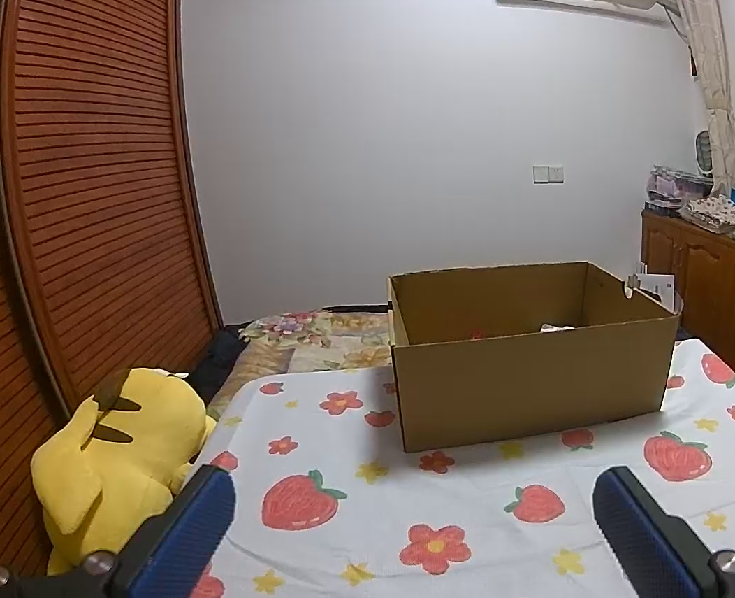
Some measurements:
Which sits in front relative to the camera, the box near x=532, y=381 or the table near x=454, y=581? The table is nearer.
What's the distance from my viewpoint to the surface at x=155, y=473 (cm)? 59.8 cm.
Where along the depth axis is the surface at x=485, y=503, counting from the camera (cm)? It's about 33.2 cm away.
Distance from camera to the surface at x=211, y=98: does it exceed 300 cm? no
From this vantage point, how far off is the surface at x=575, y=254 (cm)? 217.7 cm, roughly.
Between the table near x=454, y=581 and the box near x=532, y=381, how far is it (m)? approx 0.199 m
